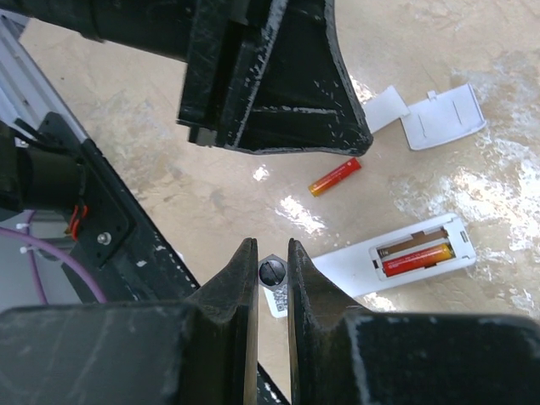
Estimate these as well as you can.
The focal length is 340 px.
how far is the spot at pixel (266, 391) from the spot at pixel (48, 363) in real life
(a) 11.2 inches
(b) 19.6 inches
-> (a) 11.2 inches
Depth reading at the spot at pixel (48, 363)?
(a) 1.8 inches
(b) 1.2 inches
-> (b) 1.2 inches
Tell me the distance from the viewpoint to the spot at pixel (459, 37).
(a) 38.4 inches
(b) 23.7 inches
(c) 14.6 inches
(d) 9.0 inches
-> (d) 9.0 inches
How far is the spot at pixel (98, 69) from me, looking through this camera?
(a) 15.5 inches
(b) 4.5 inches
(c) 8.4 inches
-> (a) 15.5 inches
Is the spot at pixel (266, 391) set back farther from the camera than the spot at pixel (518, 244)?
(a) Yes
(b) No
-> (a) Yes
Compare the depth of the spot at pixel (407, 22) and the spot at pixel (221, 146). Which is farther?
(a) the spot at pixel (407, 22)
(b) the spot at pixel (221, 146)
-> (a) the spot at pixel (407, 22)
